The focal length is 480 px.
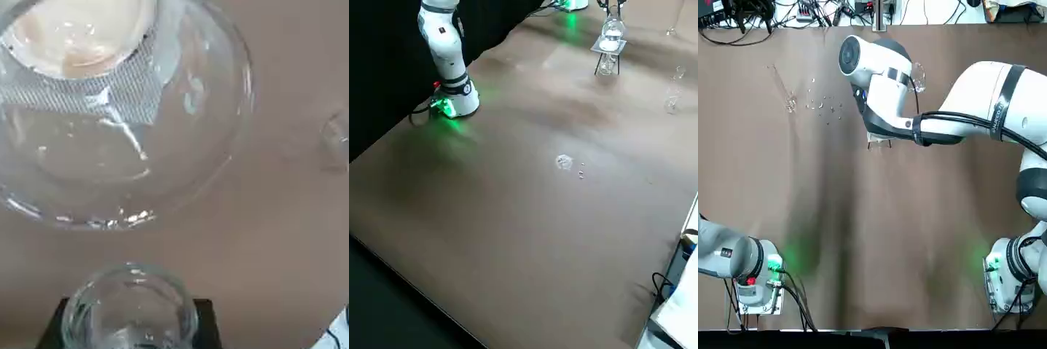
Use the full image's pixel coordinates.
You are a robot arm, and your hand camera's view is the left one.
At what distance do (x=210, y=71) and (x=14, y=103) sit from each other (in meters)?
0.142

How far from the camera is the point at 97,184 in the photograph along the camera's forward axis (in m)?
0.181

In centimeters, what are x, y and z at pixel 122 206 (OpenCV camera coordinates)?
(-2.0, 1.2, 18.1)

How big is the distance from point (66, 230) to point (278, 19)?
0.991 feet

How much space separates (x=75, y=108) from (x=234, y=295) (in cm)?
46.8

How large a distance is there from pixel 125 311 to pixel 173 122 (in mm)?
165

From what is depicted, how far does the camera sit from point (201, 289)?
641mm

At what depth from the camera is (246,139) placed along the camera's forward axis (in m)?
0.500

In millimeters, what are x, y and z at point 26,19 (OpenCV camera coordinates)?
(-74, -77, 230)

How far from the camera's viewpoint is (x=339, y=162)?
0.559 meters

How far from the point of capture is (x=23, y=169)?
15.8cm

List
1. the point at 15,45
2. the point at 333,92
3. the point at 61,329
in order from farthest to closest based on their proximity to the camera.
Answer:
the point at 333,92, the point at 15,45, the point at 61,329

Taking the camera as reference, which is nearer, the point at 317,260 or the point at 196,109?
the point at 196,109

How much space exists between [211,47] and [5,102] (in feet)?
0.499

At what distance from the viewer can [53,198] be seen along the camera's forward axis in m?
0.168

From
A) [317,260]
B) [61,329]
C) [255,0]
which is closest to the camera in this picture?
[61,329]

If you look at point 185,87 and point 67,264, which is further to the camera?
point 67,264

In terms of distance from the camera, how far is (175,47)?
0.264 metres

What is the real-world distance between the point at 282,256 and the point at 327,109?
228 millimetres

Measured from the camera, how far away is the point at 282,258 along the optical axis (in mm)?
647

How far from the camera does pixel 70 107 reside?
0.897 ft

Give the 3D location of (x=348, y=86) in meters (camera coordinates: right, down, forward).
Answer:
(0.180, -0.092, 0.492)
